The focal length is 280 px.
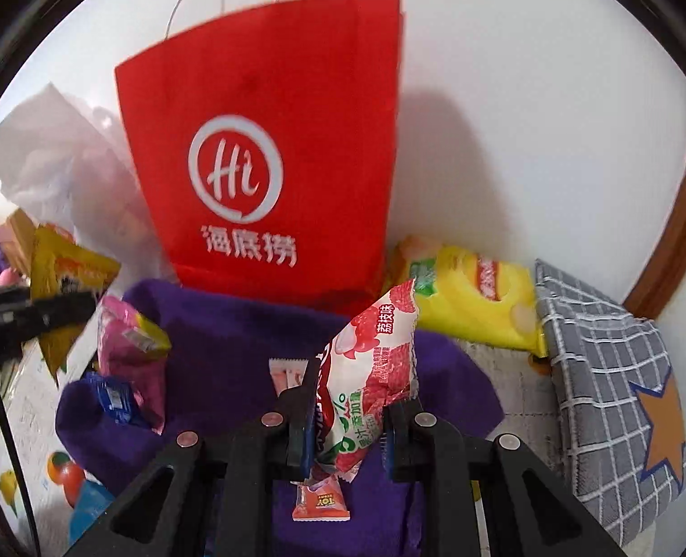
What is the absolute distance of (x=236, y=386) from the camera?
0.21m

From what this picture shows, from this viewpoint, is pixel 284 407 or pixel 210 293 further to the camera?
pixel 210 293

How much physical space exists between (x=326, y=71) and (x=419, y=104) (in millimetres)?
154

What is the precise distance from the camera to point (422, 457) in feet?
0.21

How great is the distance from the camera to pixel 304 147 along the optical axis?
0.15 meters

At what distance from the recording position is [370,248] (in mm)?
194

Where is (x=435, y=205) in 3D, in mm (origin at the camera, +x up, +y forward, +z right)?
(84, 297, 104)

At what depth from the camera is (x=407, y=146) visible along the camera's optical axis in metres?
0.26

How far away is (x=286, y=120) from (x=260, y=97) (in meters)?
0.02

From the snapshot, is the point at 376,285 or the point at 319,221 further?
the point at 376,285

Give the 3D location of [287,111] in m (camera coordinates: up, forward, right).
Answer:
(0.099, 0.140, -0.033)

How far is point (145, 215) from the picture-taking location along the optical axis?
259mm

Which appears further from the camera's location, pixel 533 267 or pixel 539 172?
pixel 533 267

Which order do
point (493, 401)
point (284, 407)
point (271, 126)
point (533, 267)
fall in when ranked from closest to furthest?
point (284, 407) < point (271, 126) < point (493, 401) < point (533, 267)

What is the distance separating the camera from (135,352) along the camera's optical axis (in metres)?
0.17

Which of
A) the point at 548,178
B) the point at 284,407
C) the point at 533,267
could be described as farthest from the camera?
the point at 533,267

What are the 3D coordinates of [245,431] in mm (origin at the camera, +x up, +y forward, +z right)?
(-44, 68, -29)

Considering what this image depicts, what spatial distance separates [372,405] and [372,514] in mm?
133

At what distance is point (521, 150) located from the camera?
233 millimetres

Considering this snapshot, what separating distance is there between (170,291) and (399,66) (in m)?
0.29

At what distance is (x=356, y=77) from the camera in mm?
119

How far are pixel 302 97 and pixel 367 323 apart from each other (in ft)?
0.42

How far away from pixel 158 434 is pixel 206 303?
0.446 ft
